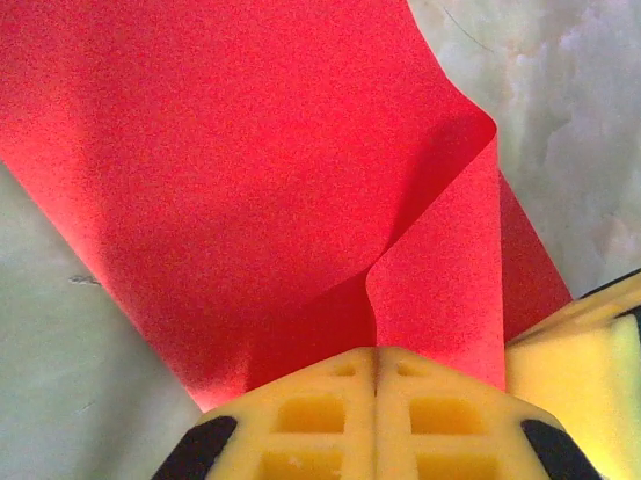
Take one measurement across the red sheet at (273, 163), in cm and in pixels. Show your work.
Actual size ≈ 10.4 cm
Edges: (10, 168), (495, 159)
Apparent size = √((495 - 10)² + (168 - 159)²) = 485 px
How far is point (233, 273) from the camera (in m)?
0.084
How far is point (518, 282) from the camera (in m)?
0.130
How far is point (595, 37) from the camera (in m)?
0.184
